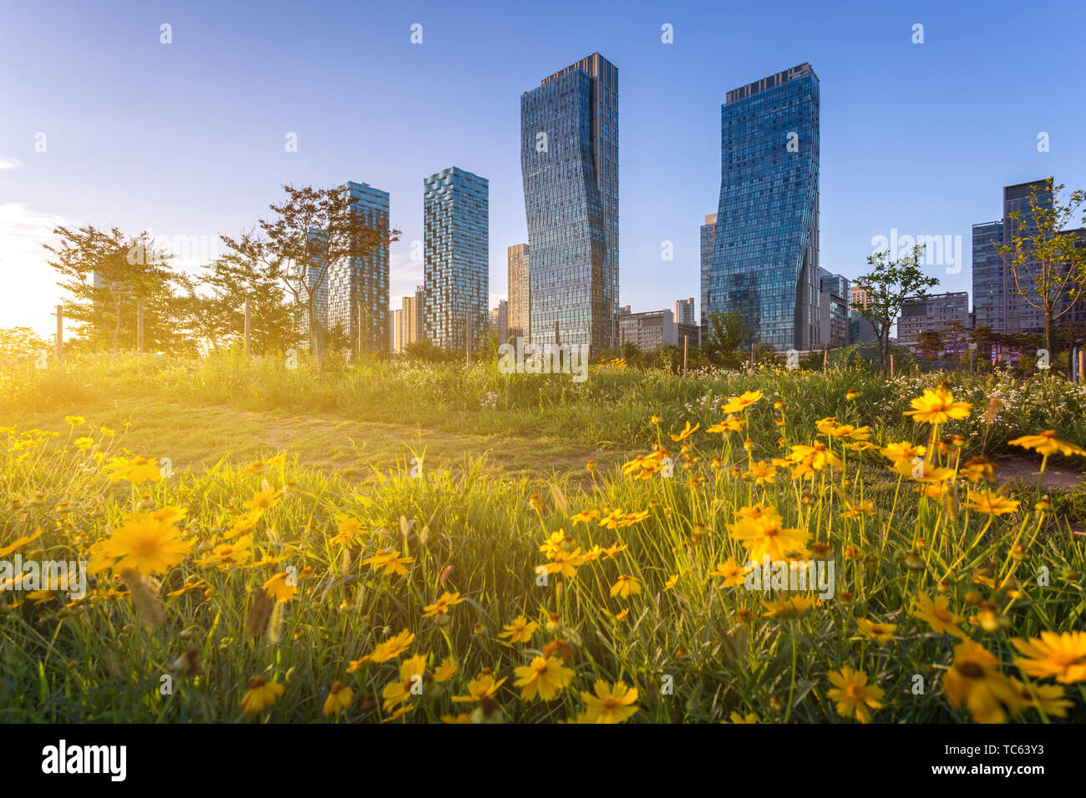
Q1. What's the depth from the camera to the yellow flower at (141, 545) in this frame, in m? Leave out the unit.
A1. 0.305

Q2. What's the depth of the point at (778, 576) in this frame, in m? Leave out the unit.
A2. 0.327

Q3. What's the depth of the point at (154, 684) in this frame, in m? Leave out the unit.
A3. 0.314

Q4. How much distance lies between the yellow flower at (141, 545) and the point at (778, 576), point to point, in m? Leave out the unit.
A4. 0.352

